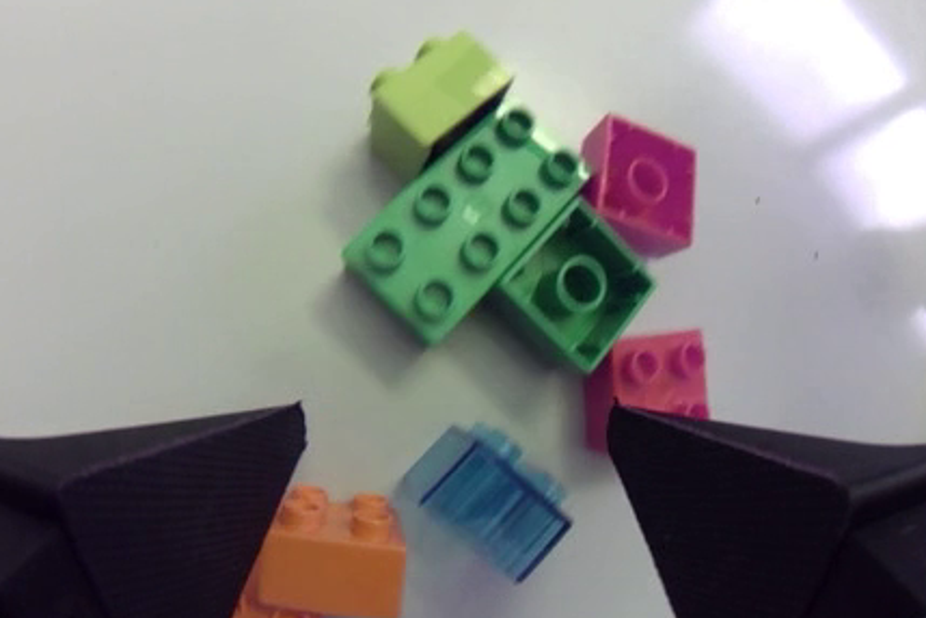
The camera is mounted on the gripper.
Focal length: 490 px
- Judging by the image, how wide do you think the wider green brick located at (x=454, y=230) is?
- 3 cm
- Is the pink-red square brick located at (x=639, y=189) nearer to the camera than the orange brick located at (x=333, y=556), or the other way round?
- the orange brick
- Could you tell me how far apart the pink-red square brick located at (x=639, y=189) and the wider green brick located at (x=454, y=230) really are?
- 6 cm
